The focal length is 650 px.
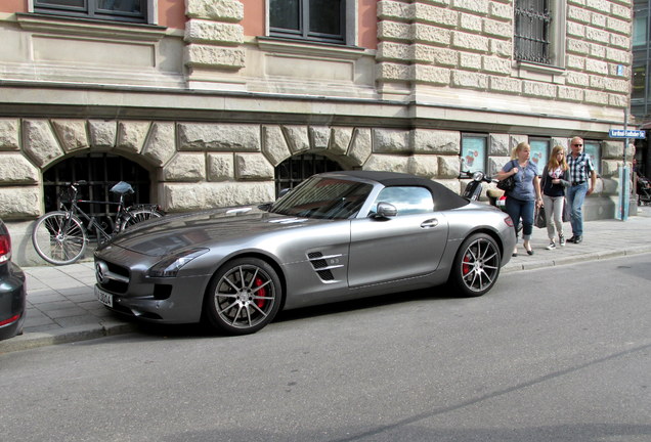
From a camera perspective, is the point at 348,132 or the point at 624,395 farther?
the point at 348,132

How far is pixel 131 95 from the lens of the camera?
938 cm

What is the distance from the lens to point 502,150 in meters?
13.8

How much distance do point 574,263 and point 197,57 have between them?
253 inches

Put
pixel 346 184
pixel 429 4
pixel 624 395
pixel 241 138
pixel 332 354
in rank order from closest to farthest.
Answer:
1. pixel 624 395
2. pixel 332 354
3. pixel 346 184
4. pixel 241 138
5. pixel 429 4

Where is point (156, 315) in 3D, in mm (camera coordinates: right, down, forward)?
(-1362, 761, 5266)

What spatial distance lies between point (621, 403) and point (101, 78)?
800cm

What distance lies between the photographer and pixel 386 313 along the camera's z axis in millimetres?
6398

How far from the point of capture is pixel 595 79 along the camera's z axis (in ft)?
52.6

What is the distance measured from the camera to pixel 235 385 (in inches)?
169

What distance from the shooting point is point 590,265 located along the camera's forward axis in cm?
945

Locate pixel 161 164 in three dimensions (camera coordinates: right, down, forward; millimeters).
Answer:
(-2434, -842, 9703)

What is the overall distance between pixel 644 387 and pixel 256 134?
740 centimetres

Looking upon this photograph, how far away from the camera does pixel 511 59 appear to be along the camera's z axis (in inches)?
553

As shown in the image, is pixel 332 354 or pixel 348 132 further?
pixel 348 132

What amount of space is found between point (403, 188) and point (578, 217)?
19.3 ft

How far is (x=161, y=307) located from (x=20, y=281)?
106 cm

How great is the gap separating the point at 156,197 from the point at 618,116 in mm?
12444

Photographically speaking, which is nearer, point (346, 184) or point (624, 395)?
point (624, 395)

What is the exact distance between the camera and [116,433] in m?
3.53

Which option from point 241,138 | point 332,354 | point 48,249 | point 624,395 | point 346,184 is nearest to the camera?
point 624,395

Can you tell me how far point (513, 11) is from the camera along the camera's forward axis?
1409 centimetres

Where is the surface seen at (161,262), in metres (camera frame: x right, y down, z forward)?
(-1.32, 0.33, 5.25)
